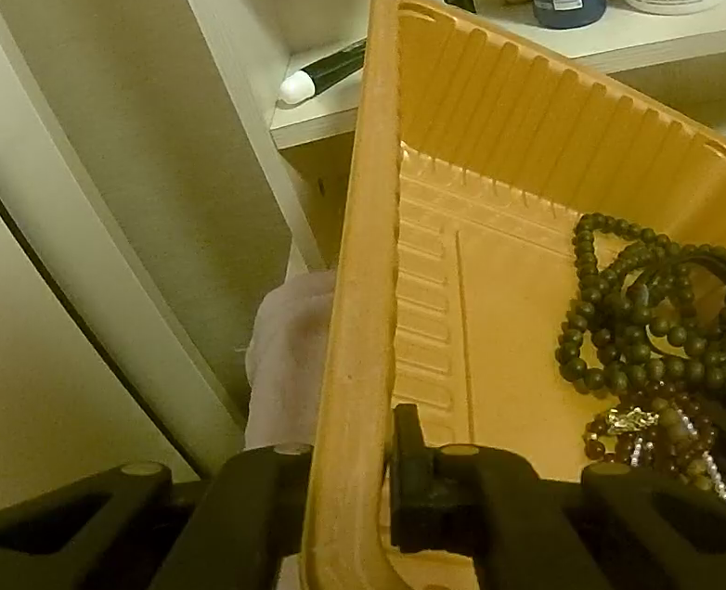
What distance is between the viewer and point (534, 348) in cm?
23.3

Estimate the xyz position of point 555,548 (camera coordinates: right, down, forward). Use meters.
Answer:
(0.022, 0.030, 0.074)

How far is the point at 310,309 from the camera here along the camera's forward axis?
0.373 metres

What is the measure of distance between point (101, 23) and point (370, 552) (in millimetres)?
393

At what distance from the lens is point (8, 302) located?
416mm

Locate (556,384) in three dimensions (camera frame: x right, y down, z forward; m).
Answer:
(0.065, 0.031, 0.225)

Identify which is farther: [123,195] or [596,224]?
[123,195]

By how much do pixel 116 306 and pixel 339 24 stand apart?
0.264m

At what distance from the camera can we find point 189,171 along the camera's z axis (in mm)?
465

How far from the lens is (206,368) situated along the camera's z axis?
0.566m

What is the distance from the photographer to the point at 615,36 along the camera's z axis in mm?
307

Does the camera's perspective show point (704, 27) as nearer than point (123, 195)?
Yes

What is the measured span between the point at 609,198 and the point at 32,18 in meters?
0.359

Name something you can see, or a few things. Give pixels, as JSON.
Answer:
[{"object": "dark bead necklace", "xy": [631, 312]}]

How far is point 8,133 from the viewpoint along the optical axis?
0.389 m

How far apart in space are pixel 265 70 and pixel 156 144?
13.7cm

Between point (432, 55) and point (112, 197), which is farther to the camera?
point (112, 197)

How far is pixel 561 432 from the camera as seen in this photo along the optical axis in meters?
0.209
